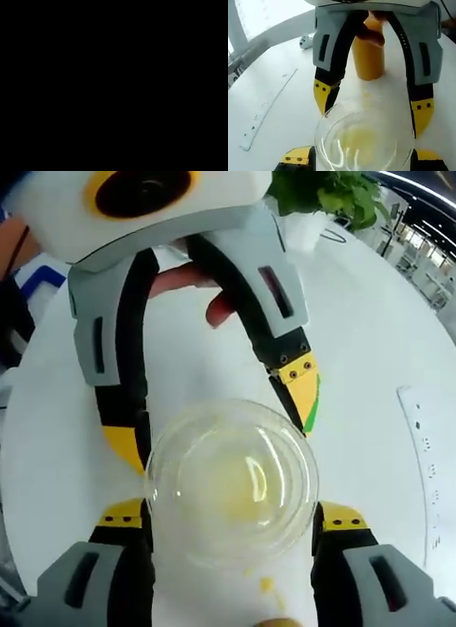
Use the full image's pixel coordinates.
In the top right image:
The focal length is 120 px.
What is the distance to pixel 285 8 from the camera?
1075 mm

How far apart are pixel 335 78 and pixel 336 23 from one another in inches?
2.15

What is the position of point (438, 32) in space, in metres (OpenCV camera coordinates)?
(0.068, -0.041, 0.064)

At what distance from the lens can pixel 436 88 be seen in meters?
0.200

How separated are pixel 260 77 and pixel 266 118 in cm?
28.2

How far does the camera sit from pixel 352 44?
0.224 meters

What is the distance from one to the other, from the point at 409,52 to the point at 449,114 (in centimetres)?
16.7

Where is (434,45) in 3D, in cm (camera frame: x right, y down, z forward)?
(6.7, -3.2, 7.0)

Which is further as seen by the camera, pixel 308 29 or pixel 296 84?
pixel 308 29

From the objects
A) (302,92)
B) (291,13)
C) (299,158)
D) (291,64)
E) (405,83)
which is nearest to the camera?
(299,158)

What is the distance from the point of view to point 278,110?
0.271 metres

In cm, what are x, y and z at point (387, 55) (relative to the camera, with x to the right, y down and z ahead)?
(12.7, -8.8, 33.2)

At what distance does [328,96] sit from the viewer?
139mm

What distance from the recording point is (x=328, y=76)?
0.126 metres

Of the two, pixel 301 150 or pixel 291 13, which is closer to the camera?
pixel 301 150

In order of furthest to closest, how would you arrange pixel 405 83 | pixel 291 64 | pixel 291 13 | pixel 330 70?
1. pixel 291 13
2. pixel 291 64
3. pixel 405 83
4. pixel 330 70

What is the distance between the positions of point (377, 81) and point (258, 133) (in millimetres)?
302

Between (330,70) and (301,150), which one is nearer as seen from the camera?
(301,150)

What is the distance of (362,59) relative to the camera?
0.766ft

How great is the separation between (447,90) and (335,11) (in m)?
0.249

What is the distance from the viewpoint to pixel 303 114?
0.792 ft

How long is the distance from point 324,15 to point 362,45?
0.131 metres

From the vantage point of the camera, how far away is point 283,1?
1026 mm
